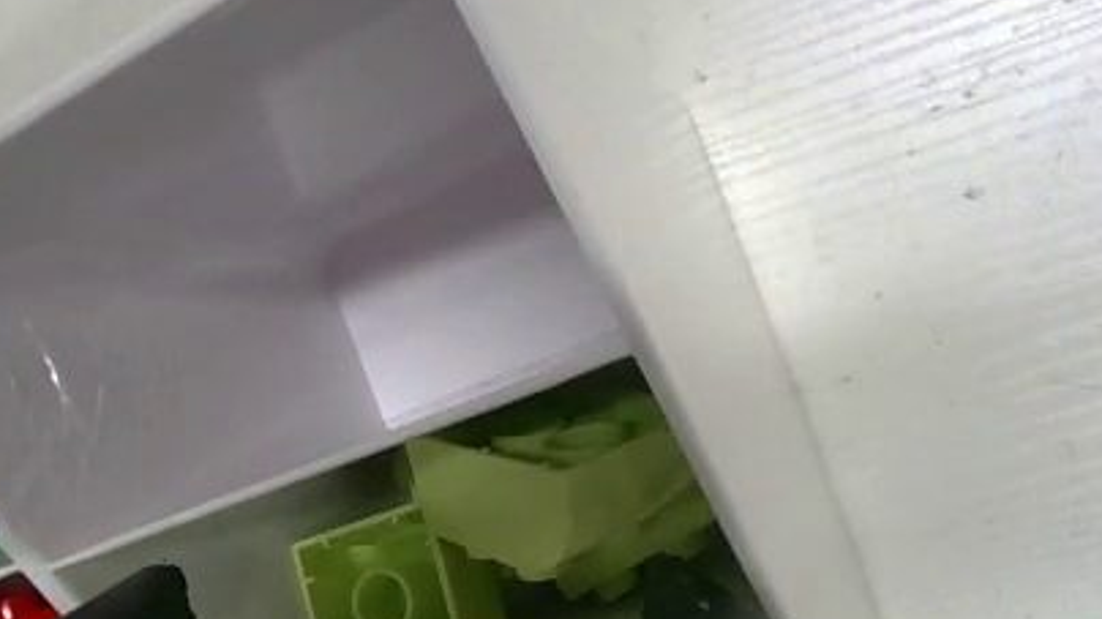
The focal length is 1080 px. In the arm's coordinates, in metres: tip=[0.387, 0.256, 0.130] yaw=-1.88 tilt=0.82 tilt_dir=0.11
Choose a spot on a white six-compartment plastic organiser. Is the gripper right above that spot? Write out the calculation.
White six-compartment plastic organiser: at (110, 328)
Where the gripper would land: (510, 528)
Offset right in the image: about -0.062 m
Offset up in the image: about 0.035 m
Image right, in the arm's axes = (cos(yaw), sin(yaw)) = (cos(-1.88), sin(-1.88)) = (-0.304, -0.953)
Image up, in the arm's axes = (-sin(yaw), cos(yaw)) = (0.953, -0.304)
Move = offset right * image right + offset up * image up = -0.062 * (-0.304, -0.953) + 0.035 * (0.953, -0.304) = (0.052, 0.048) m
New position = tip + move = (0.387, 0.256) + (0.052, 0.048) = (0.439, 0.304) m
Distance to move = sqrt(0.052^2 + 0.048^2) = 0.071 m
Lined up (within 0.02 m)? 0.071 >= 0.02, so no
